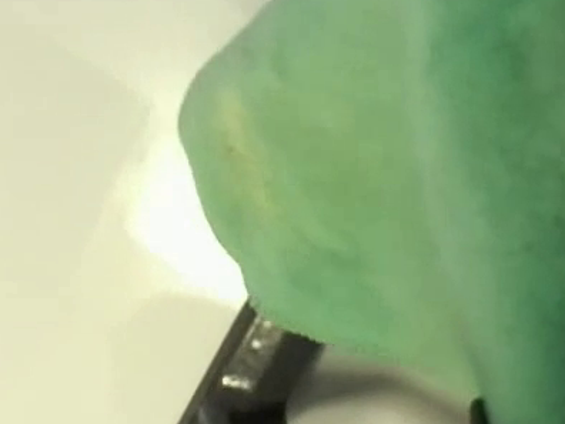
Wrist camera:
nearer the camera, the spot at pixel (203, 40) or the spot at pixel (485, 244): spot at pixel (485, 244)
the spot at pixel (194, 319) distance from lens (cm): 23.9
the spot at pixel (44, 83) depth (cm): 23.4
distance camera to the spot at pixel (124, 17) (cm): 22.7
